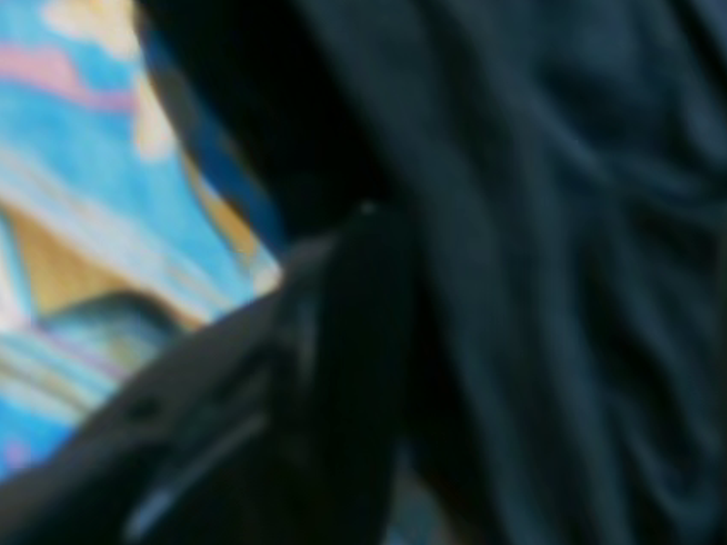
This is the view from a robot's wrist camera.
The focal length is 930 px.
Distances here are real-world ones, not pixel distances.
Measure how far the point at (45, 178) and the point at (135, 253) are from each other.
18 mm
How far is the point at (135, 253) from me, looking through this camera?
174 mm
Estimate depth: the point at (180, 38).
171 mm
What's the distance from my viewpoint to the point at (457, 41)?
168 mm
Please report the distance between the lens and the point at (86, 246).
170 mm
How far off is the point at (45, 178) from whoever took this picture?
166 mm
Next, the distance between the point at (156, 311) and the point at (86, 246).
16 mm
What is the distance between the point at (457, 41) and the point at (180, 38), measured point to point?
46 mm
